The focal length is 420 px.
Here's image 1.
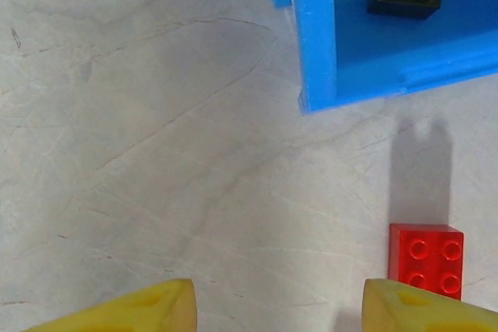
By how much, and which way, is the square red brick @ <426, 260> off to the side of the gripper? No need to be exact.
Right by 7 centimetres.

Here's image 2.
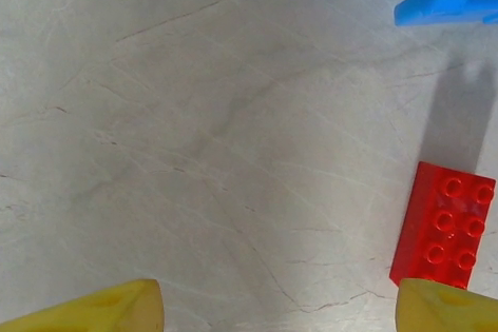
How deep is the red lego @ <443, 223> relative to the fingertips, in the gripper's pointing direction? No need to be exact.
9 centimetres.

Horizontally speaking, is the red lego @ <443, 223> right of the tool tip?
Yes.

